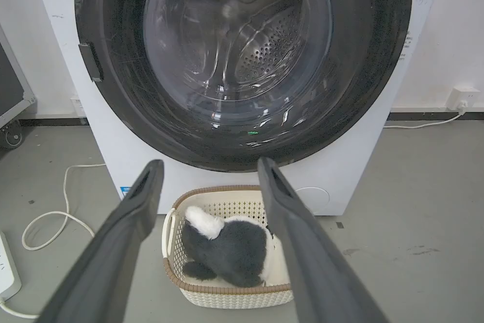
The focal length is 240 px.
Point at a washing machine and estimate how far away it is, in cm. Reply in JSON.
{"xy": [242, 72], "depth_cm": 46.0}
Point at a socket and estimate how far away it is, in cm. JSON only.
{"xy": [464, 95], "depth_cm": 93.1}
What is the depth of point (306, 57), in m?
0.423
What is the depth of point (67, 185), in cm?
83.9
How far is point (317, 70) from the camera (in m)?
0.409
